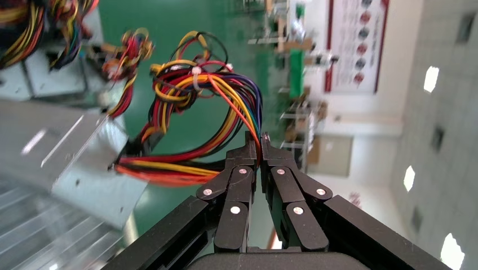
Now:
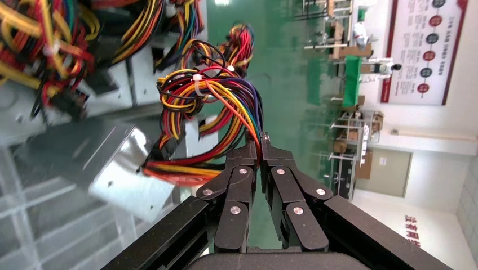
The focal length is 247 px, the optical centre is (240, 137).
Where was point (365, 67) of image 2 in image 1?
[308, 59]
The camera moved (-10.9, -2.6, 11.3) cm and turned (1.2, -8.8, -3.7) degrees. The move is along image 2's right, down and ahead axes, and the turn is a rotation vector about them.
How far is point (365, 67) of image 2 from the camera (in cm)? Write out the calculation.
In image 1: (308, 59)
Lens distortion: small
Corrected for the turn = (308, 59) rotated by (-1.2, 8.8, 3.7) degrees = (355, 66)
Parallax in x = 355 − 365 = -10 px
Pixels from centre = 355 − 240 = 115 px
Depth = (focal length × move right − pixels from centre × move ahead) / parallax = (247 × (-10.9) − 115 × 11.3) / (-10) = (-2692.3 − 1299.5) / (-10) = -3991.8 / (-10) = 399.2 cm
